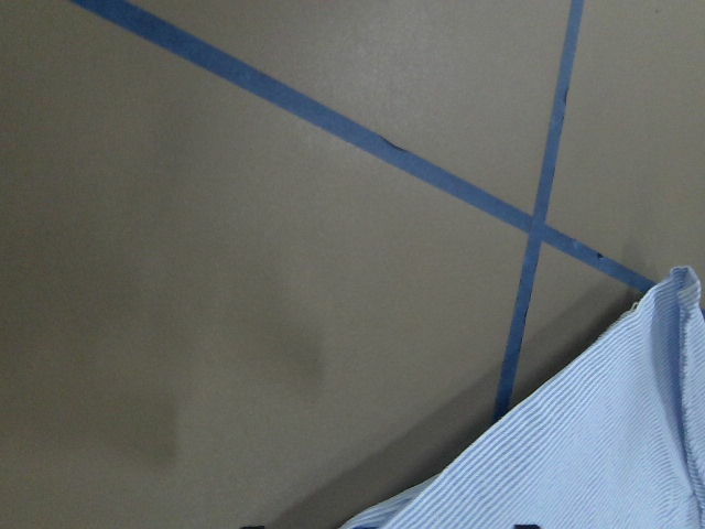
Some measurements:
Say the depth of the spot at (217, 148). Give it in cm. 19.1 cm
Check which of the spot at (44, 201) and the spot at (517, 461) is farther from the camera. the spot at (517, 461)
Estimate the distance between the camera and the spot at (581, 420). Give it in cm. 25.1 cm
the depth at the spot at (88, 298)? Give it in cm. 16.9 cm
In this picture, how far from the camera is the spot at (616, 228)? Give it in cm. 30.4 cm
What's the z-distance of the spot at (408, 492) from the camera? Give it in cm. 21.1 cm
